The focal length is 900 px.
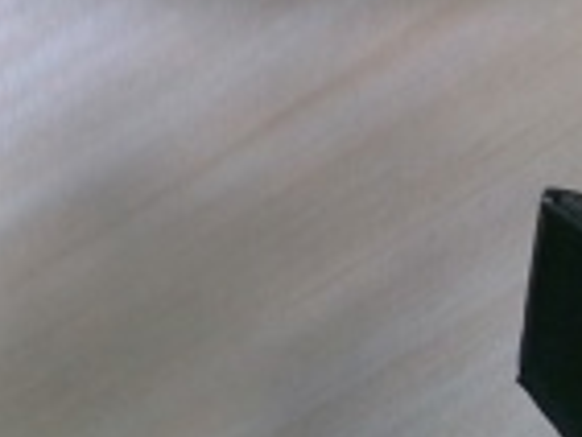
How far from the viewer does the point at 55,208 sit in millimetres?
143

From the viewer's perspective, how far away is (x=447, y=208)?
0.160 m

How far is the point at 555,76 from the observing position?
162 mm

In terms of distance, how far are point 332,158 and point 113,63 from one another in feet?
0.131

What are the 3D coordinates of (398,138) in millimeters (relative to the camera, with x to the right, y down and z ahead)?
(17, -14, 157)

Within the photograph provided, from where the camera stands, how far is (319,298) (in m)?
0.155

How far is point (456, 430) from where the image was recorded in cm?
16.4

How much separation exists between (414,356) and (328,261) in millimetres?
23

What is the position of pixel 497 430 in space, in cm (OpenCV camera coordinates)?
(3.5, 3.7, 16.6)

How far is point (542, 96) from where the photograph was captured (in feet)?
0.532

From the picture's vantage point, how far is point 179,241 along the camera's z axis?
148 mm

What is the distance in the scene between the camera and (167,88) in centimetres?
14.6

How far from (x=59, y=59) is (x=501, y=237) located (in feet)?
0.267

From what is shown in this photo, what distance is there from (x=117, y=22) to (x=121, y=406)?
0.209ft

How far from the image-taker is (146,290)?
0.485 ft

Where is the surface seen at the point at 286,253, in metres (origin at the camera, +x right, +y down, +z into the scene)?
(-0.001, 0.006, 0.153)

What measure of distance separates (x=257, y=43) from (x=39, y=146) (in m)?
0.040
